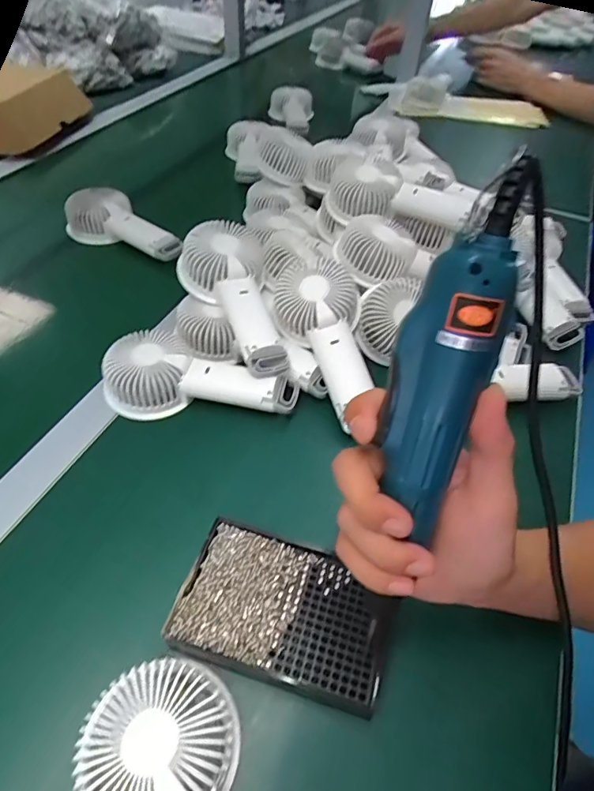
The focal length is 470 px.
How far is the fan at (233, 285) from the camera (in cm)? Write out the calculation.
Endpoints: (217, 220), (257, 377)
Actual size ≈ 16.2 cm
Size in pixels = √((257 - 217)² + (377 - 220)²) = 162 px
Distance = focal length × actual size / size in pixels = 470 × 16.2 / 162 = 47.0 cm
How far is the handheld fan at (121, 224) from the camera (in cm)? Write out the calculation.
Endpoints: (65, 216), (182, 242)
Actual size ≈ 15.6 cm
Size in pixels = √((182 - 65)² + (242 - 216)²) = 120 px
Distance = focal length × actual size / size in pixels = 470 × 15.6 / 120 = 61.1 cm
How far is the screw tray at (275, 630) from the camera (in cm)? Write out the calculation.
Endpoints: (185, 582), (385, 652)
Actual size ≈ 14.4 cm
Size in pixels = √((385 - 185)² + (652 - 582)²) = 212 px
Distance = focal length × actual size / size in pixels = 470 × 14.4 / 212 = 31.9 cm
